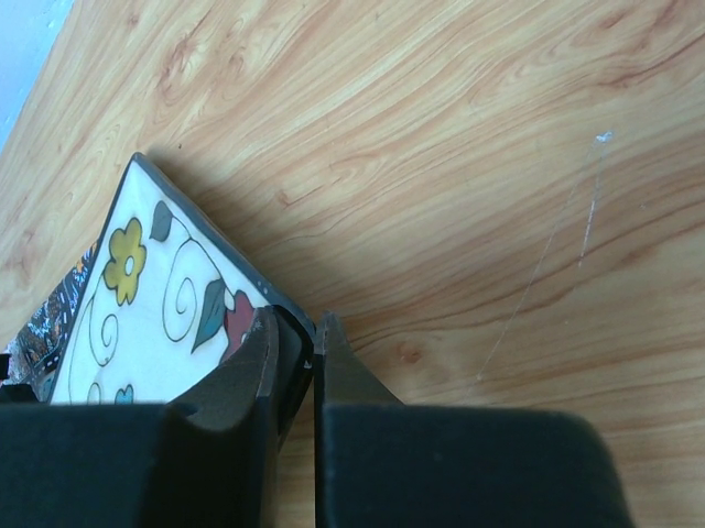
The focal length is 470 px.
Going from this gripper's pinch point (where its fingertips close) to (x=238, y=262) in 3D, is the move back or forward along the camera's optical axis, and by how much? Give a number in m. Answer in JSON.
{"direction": "forward", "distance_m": 0.033}

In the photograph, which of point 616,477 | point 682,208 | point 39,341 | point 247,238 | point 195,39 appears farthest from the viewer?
point 39,341

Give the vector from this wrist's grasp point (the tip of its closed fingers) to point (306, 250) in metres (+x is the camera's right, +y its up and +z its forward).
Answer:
(-0.003, 0.024, 0.038)

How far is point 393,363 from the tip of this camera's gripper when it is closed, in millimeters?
34

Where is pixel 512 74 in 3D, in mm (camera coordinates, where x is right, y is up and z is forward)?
(45, 53, 135)

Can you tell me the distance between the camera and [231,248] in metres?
0.19

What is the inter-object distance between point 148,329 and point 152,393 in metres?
0.03

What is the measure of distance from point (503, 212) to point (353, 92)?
0.242 feet

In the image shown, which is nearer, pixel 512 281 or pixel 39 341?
pixel 512 281

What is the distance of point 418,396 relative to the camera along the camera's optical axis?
0.502 ft

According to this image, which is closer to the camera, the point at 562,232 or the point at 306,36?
the point at 562,232

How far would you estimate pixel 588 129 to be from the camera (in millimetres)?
122

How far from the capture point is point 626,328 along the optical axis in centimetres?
11.6

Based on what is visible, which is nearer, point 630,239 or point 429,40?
point 630,239

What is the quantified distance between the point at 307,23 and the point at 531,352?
149mm

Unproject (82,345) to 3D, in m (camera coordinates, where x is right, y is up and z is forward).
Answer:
(-0.184, -0.056, 0.311)

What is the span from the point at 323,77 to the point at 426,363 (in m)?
0.11

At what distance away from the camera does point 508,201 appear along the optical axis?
13.5 centimetres

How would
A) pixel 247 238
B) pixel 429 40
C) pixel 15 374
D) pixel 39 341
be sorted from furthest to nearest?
pixel 15 374
pixel 39 341
pixel 247 238
pixel 429 40

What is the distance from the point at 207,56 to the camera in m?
0.24

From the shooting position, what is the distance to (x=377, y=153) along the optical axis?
16.5 centimetres

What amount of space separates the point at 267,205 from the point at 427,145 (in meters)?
0.08

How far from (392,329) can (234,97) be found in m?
0.14

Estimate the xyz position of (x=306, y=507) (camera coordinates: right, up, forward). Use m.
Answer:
(-0.006, -0.032, 0.061)

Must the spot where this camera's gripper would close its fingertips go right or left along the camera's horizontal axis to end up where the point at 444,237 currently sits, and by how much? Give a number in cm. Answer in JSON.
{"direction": "right", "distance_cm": 4.3}

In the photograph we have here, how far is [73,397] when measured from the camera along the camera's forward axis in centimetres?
31.1

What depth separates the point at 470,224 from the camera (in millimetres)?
142
